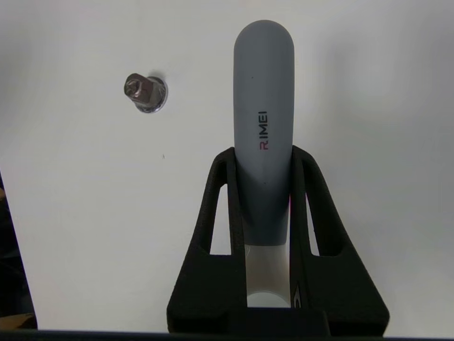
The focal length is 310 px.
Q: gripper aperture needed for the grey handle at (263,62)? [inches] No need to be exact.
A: 1
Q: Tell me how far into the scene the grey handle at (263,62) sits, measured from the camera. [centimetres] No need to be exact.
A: 12
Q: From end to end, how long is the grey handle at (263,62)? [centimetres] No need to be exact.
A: 10
